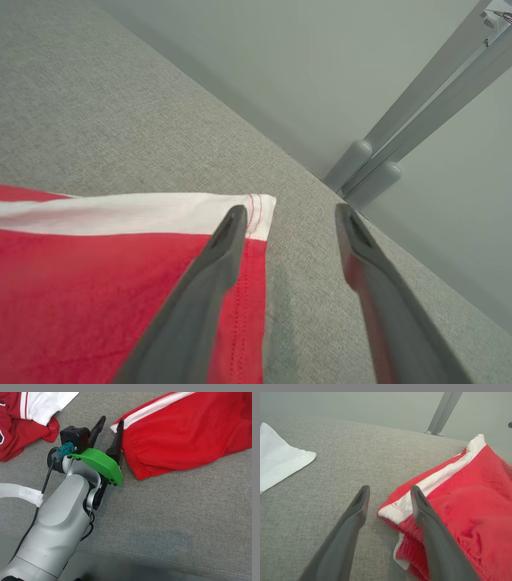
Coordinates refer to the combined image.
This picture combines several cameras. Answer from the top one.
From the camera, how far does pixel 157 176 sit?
0.192 metres

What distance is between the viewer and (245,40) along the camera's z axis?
0.481 meters

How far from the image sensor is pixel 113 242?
149mm

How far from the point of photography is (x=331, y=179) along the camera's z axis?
0.561 metres

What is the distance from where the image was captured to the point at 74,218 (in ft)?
0.489

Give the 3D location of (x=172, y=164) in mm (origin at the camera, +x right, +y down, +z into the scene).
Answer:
(-61, -20, 200)

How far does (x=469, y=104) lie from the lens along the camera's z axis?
1.067 feet

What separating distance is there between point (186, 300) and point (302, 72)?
459 mm

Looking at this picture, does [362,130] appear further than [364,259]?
Yes

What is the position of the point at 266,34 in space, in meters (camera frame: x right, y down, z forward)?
(0.018, -0.271, 0.447)

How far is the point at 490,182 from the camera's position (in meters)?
0.367

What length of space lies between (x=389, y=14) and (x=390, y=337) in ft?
1.306

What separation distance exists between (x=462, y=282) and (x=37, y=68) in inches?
29.28

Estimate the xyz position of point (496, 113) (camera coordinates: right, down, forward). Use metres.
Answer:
(0.317, -0.104, 0.310)

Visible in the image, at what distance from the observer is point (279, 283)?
175 millimetres

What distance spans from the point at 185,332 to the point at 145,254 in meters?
0.097

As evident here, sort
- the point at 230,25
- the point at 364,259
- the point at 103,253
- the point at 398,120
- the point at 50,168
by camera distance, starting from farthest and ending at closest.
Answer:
1. the point at 230,25
2. the point at 398,120
3. the point at 50,168
4. the point at 103,253
5. the point at 364,259

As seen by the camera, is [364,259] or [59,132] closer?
[364,259]

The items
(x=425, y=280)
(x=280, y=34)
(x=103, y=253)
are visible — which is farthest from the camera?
(x=280, y=34)

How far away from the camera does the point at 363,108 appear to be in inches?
16.70

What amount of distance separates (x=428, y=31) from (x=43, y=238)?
0.429 metres

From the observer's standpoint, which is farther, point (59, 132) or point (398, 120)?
point (398, 120)

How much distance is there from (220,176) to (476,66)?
0.347 m
